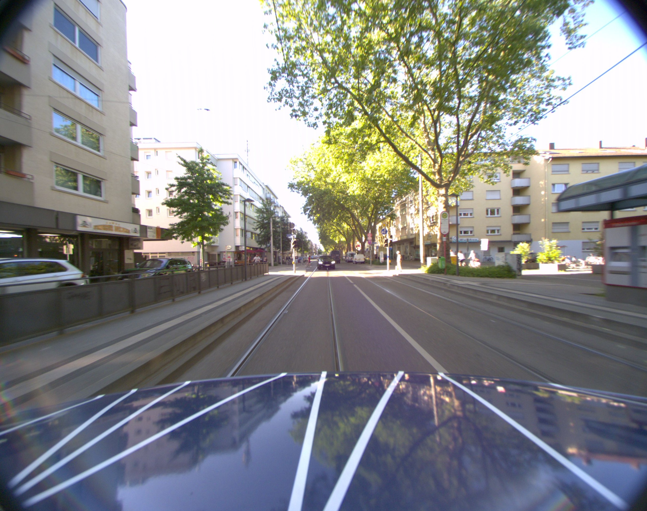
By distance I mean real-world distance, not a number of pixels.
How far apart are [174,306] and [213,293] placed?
7.55ft

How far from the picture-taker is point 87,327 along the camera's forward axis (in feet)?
14.3

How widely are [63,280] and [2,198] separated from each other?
230 inches

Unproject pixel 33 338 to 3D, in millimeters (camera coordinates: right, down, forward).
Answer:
(-4558, 1259, 3554)

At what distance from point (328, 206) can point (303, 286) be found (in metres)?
21.8

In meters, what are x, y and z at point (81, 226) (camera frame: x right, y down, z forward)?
(-11.58, -1.49, 10.80)

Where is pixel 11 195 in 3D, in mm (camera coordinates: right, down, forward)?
(-13167, -2609, 9546)

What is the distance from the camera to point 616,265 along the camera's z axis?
5.31 metres

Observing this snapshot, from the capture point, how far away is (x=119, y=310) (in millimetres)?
5062

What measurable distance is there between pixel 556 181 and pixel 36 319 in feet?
156

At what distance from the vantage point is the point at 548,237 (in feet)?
104

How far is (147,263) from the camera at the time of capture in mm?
15320

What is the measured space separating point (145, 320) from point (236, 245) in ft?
110

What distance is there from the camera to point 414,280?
504 inches

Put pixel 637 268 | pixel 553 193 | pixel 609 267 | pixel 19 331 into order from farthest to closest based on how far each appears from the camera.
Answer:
1. pixel 553 193
2. pixel 609 267
3. pixel 637 268
4. pixel 19 331

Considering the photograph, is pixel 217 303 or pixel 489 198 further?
pixel 489 198

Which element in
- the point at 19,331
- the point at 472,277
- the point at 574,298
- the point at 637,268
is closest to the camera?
the point at 19,331

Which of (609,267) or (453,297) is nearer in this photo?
(609,267)

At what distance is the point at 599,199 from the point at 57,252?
76.7 feet

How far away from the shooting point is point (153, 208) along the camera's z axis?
31617mm

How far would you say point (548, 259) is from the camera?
629 inches

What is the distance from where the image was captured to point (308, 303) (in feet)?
26.8

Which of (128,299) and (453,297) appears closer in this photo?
(128,299)
